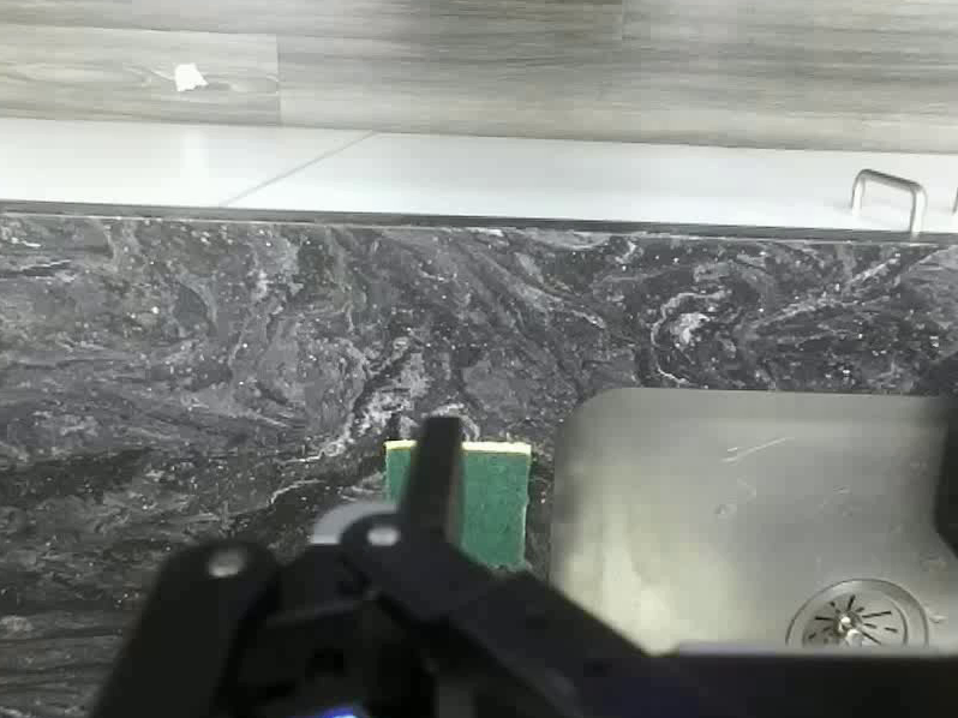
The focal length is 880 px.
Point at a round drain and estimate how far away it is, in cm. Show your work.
Location: (862, 612)
Edges: (797, 612), (923, 612)
Apparent size = 923 - 797 = 126 px
Actual size: about 10.5 cm
Depth = focal length * actual size / apparent size = 880 * 10.5 / 126 = 73.3 cm
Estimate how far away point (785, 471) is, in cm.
68.1
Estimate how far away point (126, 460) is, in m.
0.499
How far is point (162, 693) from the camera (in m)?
0.086
